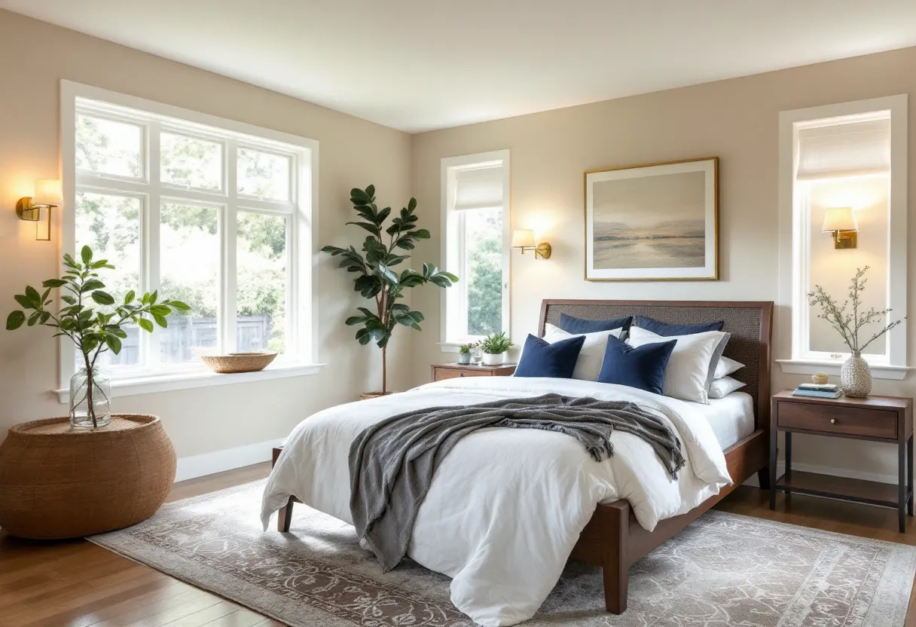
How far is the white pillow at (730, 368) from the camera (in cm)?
455.7
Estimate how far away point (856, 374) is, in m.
4.09
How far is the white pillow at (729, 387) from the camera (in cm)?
441.8
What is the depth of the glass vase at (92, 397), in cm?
381.2
